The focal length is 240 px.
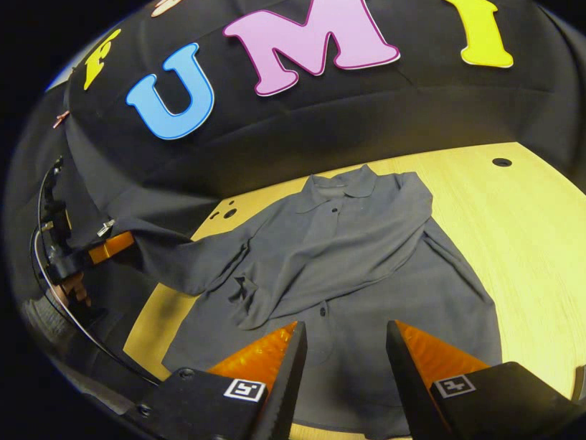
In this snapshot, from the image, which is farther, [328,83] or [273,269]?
[328,83]

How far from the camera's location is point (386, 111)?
48.5 centimetres

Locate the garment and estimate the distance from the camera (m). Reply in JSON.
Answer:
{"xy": [352, 279], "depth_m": 0.318}

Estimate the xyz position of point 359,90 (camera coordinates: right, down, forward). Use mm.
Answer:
(140, -355, 452)

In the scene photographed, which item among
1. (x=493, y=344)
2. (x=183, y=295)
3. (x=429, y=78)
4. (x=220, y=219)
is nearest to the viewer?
(x=493, y=344)

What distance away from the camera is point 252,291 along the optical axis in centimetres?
38.9

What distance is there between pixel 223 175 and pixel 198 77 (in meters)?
0.39

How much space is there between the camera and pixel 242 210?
0.75 m

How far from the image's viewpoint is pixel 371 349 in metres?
0.23

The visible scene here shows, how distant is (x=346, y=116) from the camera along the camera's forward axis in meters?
0.52

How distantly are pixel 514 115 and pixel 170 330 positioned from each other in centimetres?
109.6

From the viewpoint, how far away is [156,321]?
47.7cm

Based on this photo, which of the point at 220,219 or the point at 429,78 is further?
the point at 220,219

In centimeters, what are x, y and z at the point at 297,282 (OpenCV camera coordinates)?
(0.4, 11.1, 35.2)

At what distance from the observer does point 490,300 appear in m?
0.18

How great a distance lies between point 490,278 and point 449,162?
39.7cm

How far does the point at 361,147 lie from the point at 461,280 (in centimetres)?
48.6

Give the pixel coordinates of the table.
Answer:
(559, 250)

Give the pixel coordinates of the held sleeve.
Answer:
(179,258)

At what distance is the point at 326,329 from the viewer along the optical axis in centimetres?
28.0
